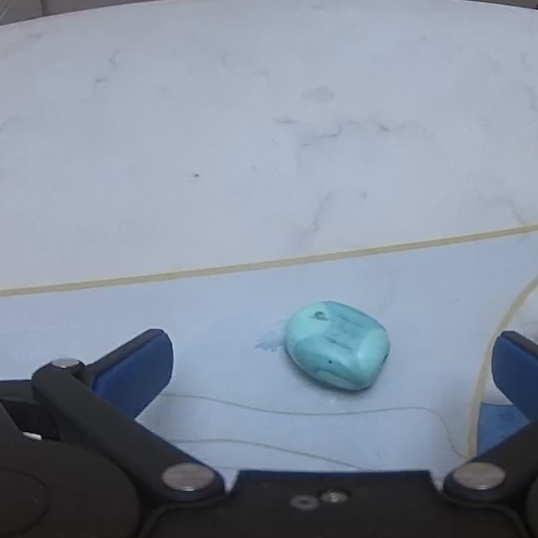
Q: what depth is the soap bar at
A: Estimated at 17.1 cm.
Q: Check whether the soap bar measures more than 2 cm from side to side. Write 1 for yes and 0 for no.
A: 1
